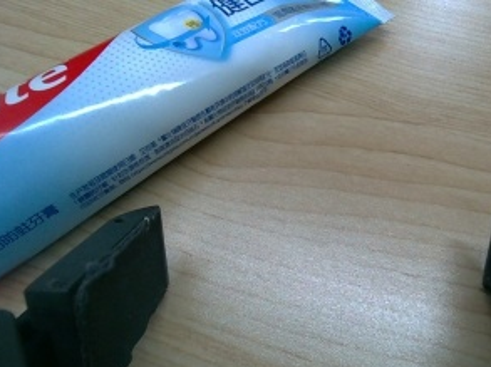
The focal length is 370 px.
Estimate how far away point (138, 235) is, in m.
0.07
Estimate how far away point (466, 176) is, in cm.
11.7
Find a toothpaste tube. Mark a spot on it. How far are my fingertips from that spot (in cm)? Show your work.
Where the fingertips would meet: at (321, 222), depth ≈ 11.2 cm
Toothpaste tube: at (59, 143), depth ≈ 9.0 cm
Ahead = object depth - fingertip depth = 9.0 - 11.2 = -2.2 cm
Right of the fingertips ≈ -6.7 cm
Down from the fingertips ≈ -2.1 cm
Straight-line distance = sqrt(ahead^2 + right^2 + down^2) = sqrt((-2.2)^2 + (-6.7)^2 + (-2.1)^2) = 7.4 cm
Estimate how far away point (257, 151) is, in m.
0.12
